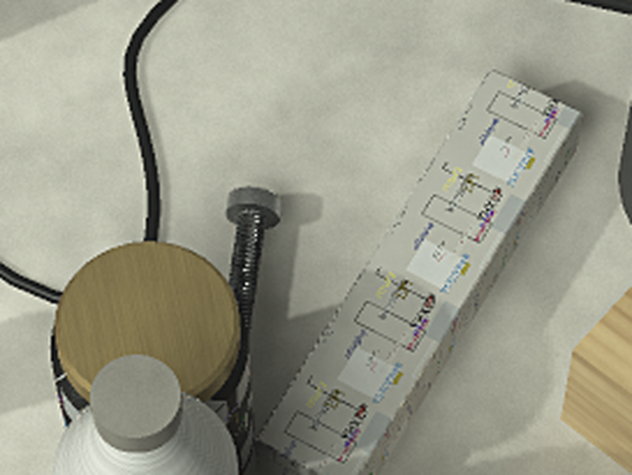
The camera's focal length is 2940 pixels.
> Depth of point <480, 244> from the viewer?
around 1.181 m
> Depth of point <251, 427> from the viewer?
around 1.151 m
> Depth of point <121, 436> from the viewer?
around 0.957 m
> Depth of point <47, 436> from the viewer?
around 1.179 m
> Depth of point <346, 436> from the viewer?
around 1.142 m
